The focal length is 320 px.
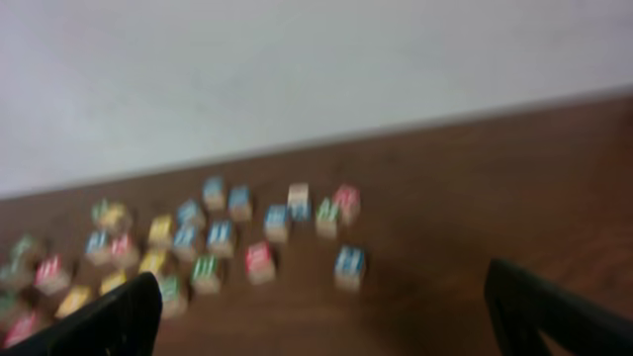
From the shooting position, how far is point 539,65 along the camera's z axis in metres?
0.55

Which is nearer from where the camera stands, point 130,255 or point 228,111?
point 130,255

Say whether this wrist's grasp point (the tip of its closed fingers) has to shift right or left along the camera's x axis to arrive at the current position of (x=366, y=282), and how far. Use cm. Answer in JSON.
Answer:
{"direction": "right", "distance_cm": 6.5}

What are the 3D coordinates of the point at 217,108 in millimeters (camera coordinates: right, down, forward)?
(-172, -122, 573)

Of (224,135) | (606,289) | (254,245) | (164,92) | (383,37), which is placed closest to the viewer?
(606,289)

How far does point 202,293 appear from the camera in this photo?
0.42 metres

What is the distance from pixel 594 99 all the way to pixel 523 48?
177 millimetres

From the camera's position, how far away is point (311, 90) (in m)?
0.56

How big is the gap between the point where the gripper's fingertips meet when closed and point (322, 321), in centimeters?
29.7

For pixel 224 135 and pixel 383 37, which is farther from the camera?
pixel 224 135

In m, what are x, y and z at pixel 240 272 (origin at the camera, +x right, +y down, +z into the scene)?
(-0.098, 0.130, 0.432)

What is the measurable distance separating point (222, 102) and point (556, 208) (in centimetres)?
53.2

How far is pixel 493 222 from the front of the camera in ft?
1.37

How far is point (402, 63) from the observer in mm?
535

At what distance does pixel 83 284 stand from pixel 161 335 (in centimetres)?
17.7

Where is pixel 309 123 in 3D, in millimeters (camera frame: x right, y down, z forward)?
(-8, -99, 600)

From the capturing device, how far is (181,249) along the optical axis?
0.46 m

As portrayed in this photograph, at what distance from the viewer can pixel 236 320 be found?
0.38m

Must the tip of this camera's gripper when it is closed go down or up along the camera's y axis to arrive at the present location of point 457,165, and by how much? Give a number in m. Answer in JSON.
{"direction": "up", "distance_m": 0.052}

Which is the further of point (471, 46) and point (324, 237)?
point (471, 46)

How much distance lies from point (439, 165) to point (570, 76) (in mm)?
300

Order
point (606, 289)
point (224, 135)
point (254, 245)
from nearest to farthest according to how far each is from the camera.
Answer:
point (606, 289)
point (254, 245)
point (224, 135)

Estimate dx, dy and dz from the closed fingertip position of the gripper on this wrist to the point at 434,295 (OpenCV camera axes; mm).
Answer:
(138, 100, 267)

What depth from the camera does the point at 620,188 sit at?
1.386 ft

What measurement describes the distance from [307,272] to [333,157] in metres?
0.23

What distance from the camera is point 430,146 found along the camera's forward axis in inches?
21.79

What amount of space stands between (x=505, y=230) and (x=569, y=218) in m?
0.08
